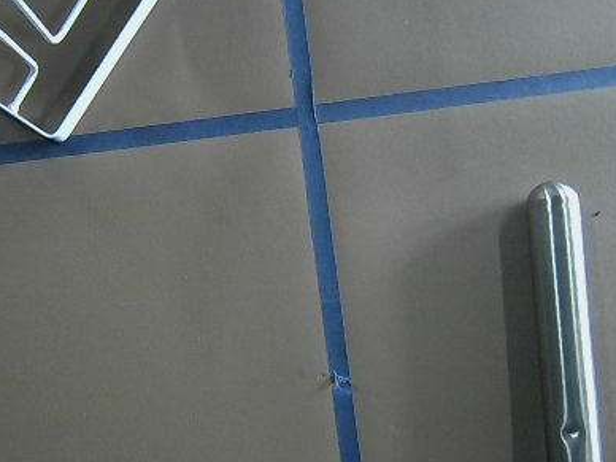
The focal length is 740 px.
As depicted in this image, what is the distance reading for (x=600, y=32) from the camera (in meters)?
0.376

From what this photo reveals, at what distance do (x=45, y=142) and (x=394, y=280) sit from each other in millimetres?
185

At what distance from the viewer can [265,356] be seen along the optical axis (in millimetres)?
362

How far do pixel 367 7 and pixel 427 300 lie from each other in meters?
0.148

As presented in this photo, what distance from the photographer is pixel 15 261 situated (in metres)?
0.358

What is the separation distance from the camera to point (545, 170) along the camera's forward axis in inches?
14.65

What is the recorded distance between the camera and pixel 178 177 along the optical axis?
1.195 feet

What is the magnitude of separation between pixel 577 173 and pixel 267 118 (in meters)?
0.155

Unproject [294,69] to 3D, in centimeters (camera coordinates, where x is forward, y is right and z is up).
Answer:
(36.9, -0.7, 8.0)

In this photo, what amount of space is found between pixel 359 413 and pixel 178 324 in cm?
9.9

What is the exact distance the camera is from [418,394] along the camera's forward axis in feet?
1.193

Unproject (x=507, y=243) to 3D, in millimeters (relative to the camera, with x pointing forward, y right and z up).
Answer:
(369, 98, -6)

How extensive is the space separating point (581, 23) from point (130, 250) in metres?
0.250

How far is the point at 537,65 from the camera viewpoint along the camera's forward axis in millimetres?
374

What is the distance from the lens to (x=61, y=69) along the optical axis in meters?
0.362

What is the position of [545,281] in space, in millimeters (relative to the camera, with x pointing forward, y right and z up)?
(355, 113, -24)

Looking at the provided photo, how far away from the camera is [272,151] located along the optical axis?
36.7 centimetres

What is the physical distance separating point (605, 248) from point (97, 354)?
256mm
